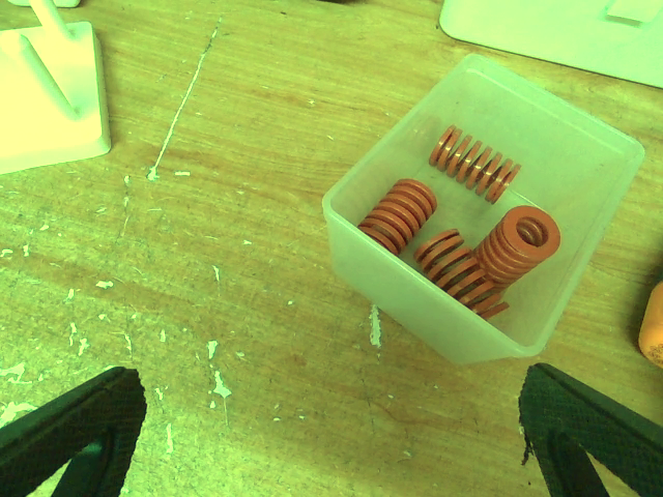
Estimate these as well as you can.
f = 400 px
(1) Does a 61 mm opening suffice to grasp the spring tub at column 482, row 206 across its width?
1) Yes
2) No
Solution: 2)
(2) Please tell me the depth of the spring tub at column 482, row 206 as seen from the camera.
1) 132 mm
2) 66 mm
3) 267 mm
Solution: 3)
